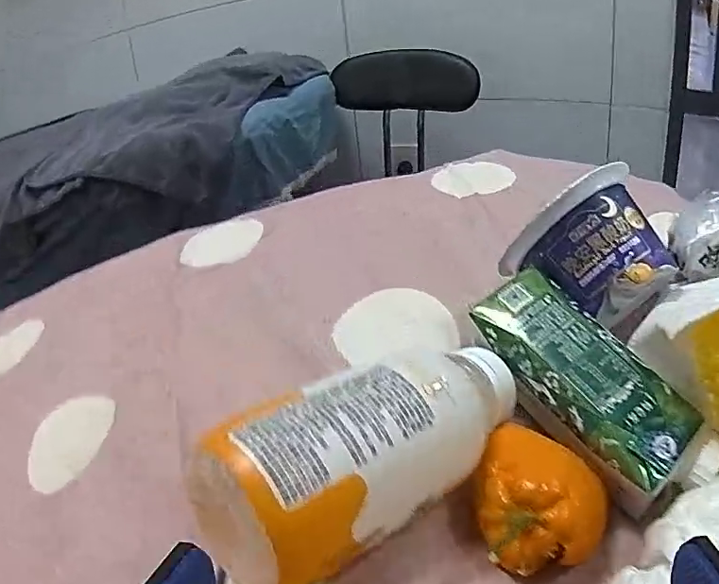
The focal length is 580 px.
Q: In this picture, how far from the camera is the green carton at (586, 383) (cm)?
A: 23.0
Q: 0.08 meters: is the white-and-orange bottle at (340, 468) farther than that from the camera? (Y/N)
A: Y.
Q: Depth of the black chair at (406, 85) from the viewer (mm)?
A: 1146
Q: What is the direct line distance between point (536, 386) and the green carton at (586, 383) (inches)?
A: 0.9
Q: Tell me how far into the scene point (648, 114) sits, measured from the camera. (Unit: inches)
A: 46.0
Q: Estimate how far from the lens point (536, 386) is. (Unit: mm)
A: 244
